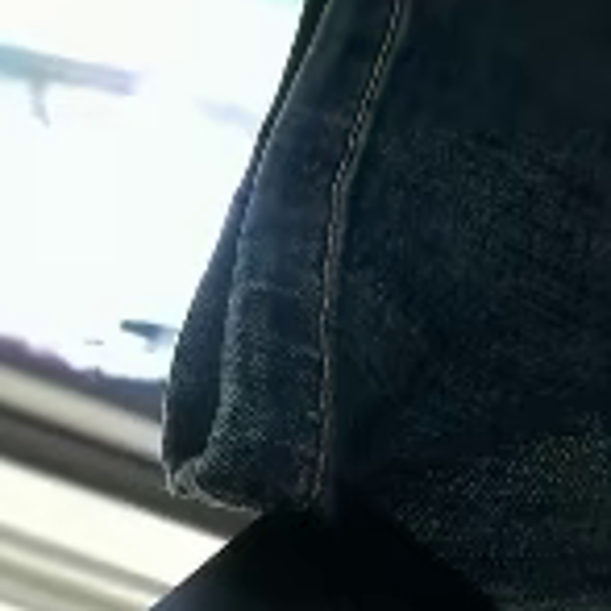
The image puts the surface at (139, 471) at a depth of 33 cm.
The nearer to the camera, of the surface at (268, 51) and the surface at (81, 534), is the surface at (268, 51).
The range from the camera to the surface at (60, 430) is 32 cm.
From the look of it, the surface at (81, 313) is 31 cm from the camera.
